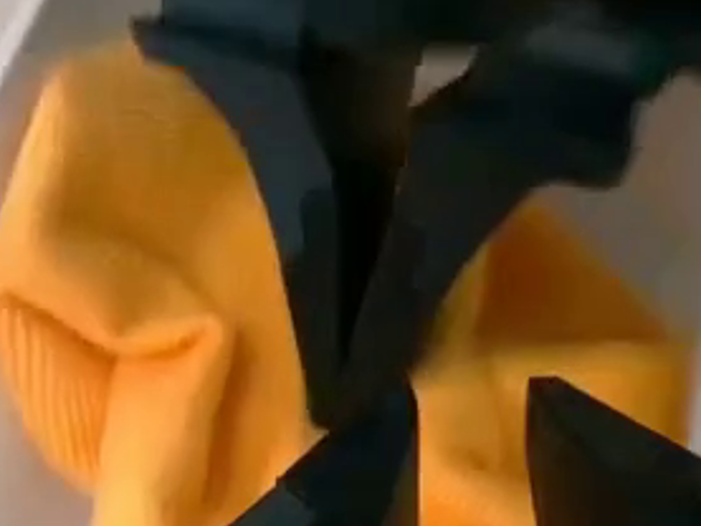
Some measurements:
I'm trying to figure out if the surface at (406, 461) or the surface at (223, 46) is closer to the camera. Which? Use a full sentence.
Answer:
In the comparison between the surface at (406, 461) and the surface at (223, 46), the closer to the camera is the surface at (406, 461).
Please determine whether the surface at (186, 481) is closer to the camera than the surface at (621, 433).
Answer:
Nope
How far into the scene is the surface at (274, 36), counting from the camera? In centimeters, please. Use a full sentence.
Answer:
The surface at (274, 36) sits 11.3 cm from the camera.
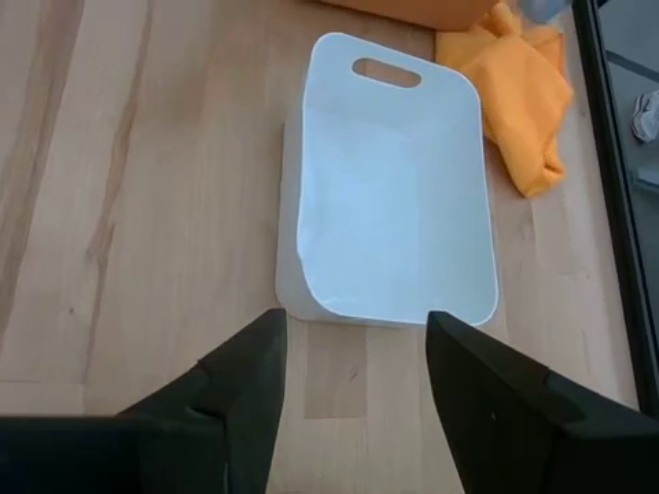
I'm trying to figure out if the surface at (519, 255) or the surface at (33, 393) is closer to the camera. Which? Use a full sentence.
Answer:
In the comparison between the surface at (519, 255) and the surface at (33, 393), the closer to the camera is the surface at (33, 393).
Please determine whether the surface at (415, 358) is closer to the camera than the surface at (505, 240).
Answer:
Yep
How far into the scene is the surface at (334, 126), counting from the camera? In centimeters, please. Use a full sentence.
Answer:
The surface at (334, 126) sits 37.7 cm from the camera.
